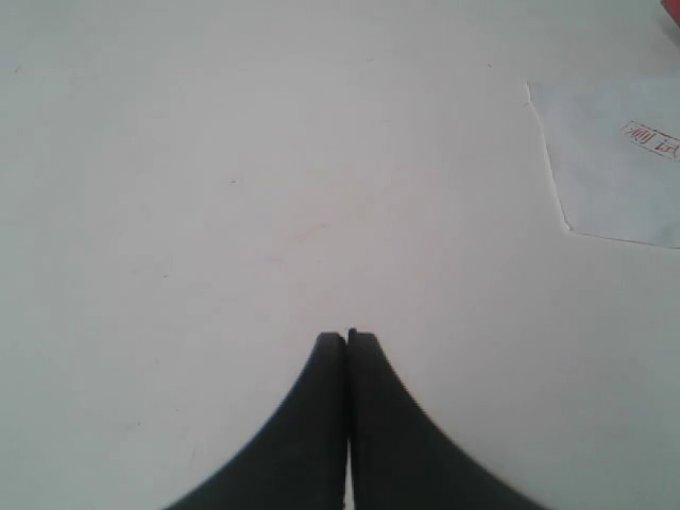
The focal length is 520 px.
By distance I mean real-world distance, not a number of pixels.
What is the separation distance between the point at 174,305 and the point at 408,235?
0.458 feet

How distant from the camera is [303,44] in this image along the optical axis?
18.58 inches

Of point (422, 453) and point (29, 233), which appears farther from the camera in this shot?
point (29, 233)

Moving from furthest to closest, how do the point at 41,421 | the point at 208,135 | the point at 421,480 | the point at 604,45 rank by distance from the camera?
the point at 604,45, the point at 208,135, the point at 41,421, the point at 421,480

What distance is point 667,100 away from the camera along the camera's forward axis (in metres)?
0.392

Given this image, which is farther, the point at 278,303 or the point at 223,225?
the point at 223,225

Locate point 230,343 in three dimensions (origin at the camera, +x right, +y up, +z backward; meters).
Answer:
(-0.055, -0.057, -0.267)

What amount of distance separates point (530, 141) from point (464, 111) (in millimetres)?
56

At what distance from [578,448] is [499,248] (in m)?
0.114

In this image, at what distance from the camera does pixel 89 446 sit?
0.239m

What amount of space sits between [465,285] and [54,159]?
0.298 m

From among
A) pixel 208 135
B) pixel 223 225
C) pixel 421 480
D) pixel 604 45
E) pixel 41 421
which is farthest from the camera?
pixel 604 45

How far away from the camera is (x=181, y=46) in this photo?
18.84 inches

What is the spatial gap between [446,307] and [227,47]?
326 mm

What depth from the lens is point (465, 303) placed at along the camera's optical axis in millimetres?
278

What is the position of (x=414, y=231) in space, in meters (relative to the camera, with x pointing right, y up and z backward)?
(0.047, 0.000, -0.317)

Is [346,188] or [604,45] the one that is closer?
[346,188]

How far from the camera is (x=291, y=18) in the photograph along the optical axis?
50.4cm

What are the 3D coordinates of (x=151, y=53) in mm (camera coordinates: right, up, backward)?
(-167, 159, -472)

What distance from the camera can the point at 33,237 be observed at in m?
0.328

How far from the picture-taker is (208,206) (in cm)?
33.9

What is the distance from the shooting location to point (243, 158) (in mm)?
371

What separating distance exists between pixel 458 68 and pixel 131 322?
0.319 meters
